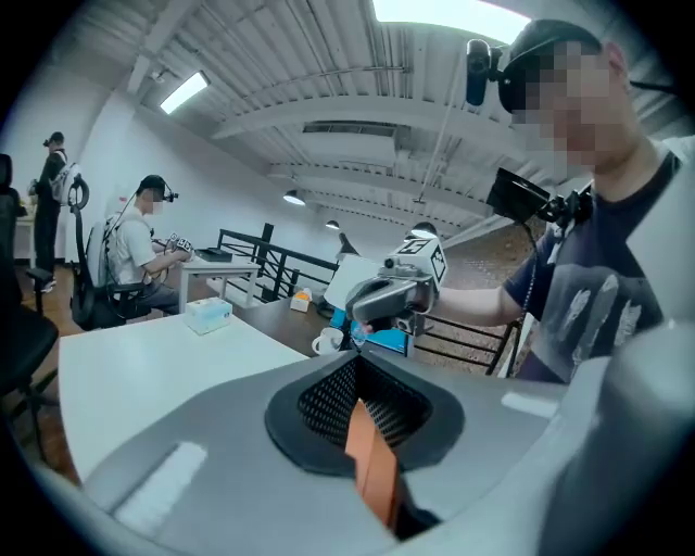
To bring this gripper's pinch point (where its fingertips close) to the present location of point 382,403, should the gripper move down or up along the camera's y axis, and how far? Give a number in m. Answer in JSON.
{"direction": "down", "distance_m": 0.021}

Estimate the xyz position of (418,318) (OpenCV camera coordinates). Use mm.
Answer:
(108, 70, 247)

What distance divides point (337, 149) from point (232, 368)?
2802 millimetres

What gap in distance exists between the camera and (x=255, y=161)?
303.0cm

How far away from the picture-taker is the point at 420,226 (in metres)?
2.656

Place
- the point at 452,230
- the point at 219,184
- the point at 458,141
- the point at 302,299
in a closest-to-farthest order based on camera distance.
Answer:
the point at 302,299 → the point at 458,141 → the point at 219,184 → the point at 452,230

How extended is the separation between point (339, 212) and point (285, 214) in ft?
5.306

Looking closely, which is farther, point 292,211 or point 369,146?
point 292,211

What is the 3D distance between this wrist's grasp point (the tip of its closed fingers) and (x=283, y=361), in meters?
0.450

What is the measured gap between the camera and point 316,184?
401.6 cm

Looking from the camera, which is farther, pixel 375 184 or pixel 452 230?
pixel 452 230

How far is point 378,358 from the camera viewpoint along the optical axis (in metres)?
0.094

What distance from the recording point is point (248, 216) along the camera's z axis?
131.60 inches

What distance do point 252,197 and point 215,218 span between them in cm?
103.8

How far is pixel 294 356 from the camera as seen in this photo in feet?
1.583

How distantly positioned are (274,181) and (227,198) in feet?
4.551

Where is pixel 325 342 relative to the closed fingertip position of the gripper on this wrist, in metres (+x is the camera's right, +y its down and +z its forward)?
(-0.094, 0.171, 0.405)

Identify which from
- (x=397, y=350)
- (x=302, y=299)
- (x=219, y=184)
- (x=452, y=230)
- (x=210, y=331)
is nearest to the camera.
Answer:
(x=210, y=331)

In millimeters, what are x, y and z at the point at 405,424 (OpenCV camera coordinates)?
(27, 75, 63)

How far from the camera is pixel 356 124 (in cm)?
161.2

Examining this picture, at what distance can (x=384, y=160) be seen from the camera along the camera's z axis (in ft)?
6.922

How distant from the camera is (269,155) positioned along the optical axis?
304.4 cm

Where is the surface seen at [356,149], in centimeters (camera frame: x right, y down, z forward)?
(7.7, -181.1, 202.7)

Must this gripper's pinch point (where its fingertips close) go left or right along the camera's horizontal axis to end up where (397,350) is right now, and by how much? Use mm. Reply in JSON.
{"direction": "right", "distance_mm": 209}

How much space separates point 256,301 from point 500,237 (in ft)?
13.438

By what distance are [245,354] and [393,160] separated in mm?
2668

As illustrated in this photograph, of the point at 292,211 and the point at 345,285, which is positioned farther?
the point at 292,211
